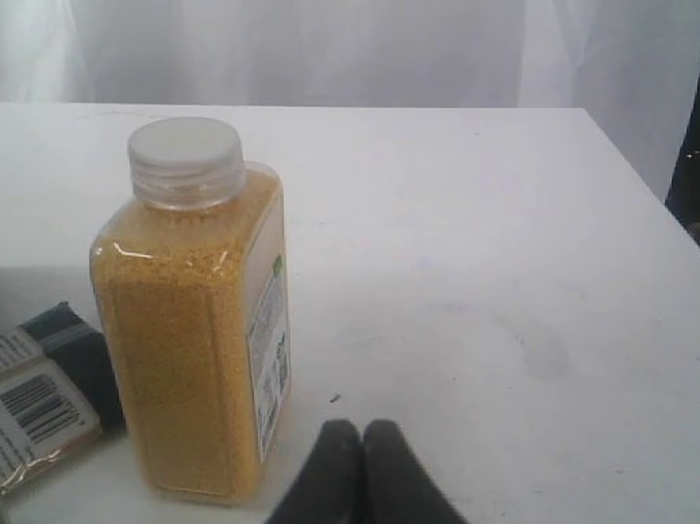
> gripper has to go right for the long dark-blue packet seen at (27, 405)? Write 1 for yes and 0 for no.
0
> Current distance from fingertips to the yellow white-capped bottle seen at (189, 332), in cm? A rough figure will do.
It's 14cm.
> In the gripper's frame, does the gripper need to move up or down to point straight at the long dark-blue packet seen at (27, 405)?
Go down.
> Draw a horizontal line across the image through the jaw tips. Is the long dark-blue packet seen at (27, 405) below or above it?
In the image, the long dark-blue packet seen at (27, 405) is above the jaw tips.
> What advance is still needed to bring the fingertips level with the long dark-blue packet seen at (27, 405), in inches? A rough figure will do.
7in forward.
